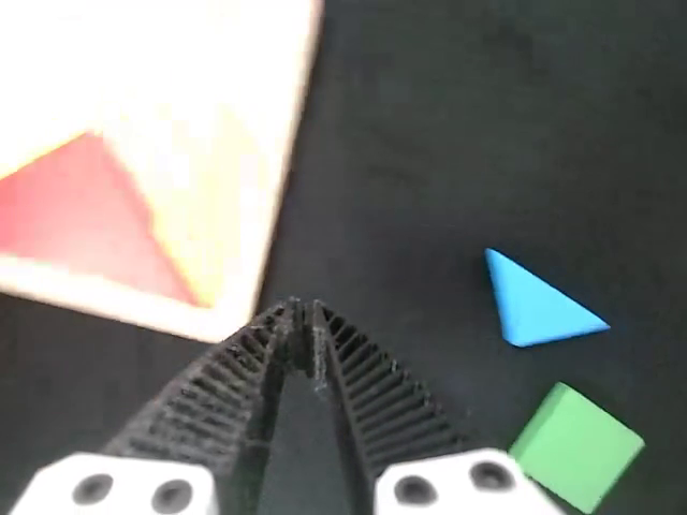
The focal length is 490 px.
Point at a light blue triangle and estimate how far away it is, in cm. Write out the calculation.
Pixel: (537, 306)
Edges: (511, 344), (550, 285)
Span in the image = sqrt((550 - 511)**2 + (344 - 285)**2) = 71 px
Physical span ~ 2.5 cm
Distance from the camera = focal length * physical span / span in the image = 490 * 2.5 / 71 = 17.3 cm
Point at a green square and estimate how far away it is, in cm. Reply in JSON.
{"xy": [574, 445], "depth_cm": 17.9}
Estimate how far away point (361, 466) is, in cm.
8.3
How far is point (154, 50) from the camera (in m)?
0.165
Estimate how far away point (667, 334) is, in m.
0.185
